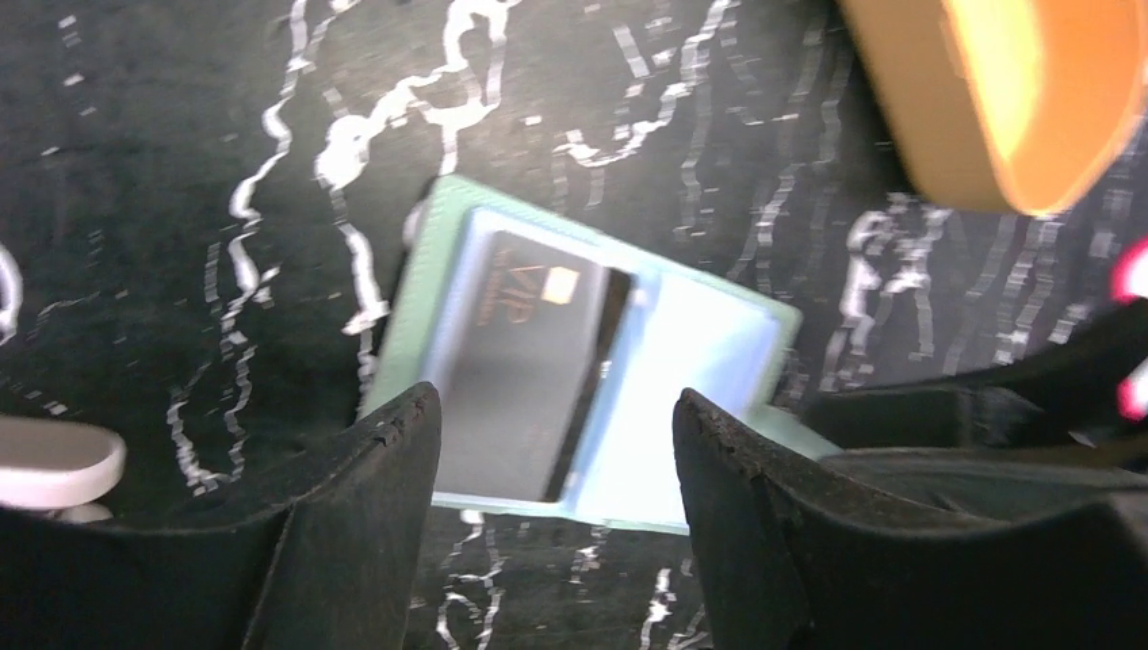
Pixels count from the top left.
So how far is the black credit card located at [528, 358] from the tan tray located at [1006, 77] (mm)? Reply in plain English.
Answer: A string stretched from the black credit card located at [528, 358] to the tan tray located at [1006, 77] would measure 256 mm.
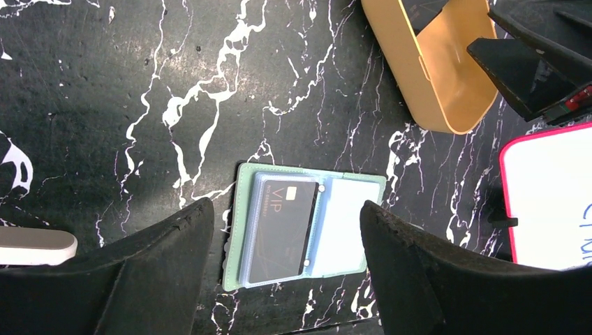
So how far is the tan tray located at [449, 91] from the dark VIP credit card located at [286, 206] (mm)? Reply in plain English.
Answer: A string stretched from the tan tray located at [449, 91] to the dark VIP credit card located at [286, 206] would measure 229 mm.
